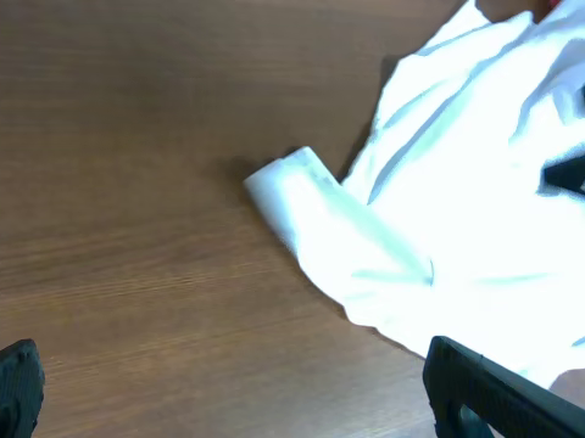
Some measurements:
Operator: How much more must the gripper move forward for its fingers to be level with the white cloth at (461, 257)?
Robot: 277 mm forward.
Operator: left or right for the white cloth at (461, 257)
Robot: Right.
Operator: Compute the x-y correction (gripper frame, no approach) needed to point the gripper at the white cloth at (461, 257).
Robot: 231 mm right, 141 mm down.
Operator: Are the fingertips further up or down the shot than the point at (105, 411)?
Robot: Up.
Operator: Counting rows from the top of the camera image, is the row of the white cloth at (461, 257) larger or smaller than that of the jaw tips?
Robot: Smaller.
